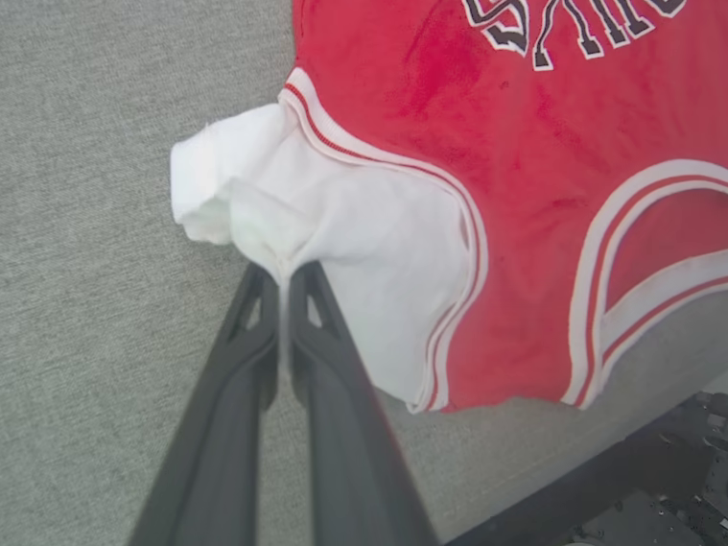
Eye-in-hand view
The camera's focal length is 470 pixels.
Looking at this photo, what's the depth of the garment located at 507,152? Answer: 0.212 m.
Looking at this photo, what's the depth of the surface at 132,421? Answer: 0.160 m.
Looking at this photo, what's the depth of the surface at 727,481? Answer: 0.441 m.
